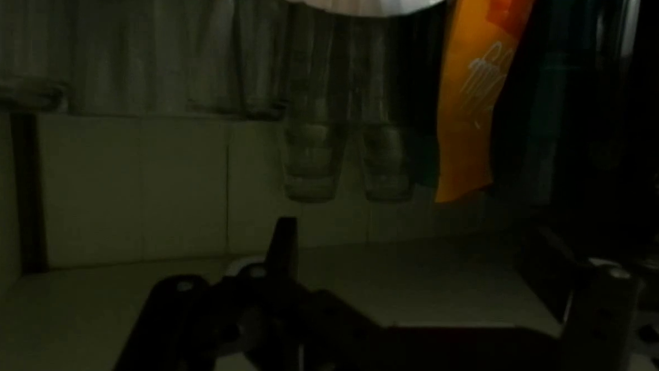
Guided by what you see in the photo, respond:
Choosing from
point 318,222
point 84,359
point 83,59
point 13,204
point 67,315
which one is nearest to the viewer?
point 83,59

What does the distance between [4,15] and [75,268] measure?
0.932ft

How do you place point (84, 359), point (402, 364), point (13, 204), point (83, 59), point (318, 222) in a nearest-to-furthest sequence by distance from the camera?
point (402, 364) → point (83, 59) → point (84, 359) → point (13, 204) → point (318, 222)

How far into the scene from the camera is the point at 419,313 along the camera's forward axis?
1.075 ft

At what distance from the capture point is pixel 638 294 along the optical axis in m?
0.107

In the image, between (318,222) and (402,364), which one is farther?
(318,222)

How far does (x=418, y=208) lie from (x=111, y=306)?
1.131 feet

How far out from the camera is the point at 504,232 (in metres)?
0.552

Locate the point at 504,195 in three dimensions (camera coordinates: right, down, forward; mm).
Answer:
(175, 10, 407)

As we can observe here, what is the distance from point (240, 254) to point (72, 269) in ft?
0.510

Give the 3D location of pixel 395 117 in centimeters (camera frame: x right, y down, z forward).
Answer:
(5.1, -5.2, 31.3)

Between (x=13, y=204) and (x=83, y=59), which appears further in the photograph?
(x=13, y=204)

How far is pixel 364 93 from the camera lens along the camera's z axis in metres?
0.310

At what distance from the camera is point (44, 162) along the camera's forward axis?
1.212ft

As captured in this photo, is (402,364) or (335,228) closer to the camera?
(402,364)

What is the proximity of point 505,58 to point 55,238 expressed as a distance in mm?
417

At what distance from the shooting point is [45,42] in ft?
0.599

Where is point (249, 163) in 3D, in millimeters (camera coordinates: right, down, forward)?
(-83, -23, 426)

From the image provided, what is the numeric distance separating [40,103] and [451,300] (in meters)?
0.322

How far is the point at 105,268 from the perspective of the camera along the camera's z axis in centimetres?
38.8

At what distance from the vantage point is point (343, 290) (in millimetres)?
364

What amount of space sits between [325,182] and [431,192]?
0.168m

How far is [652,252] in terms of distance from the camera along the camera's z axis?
0.994 feet
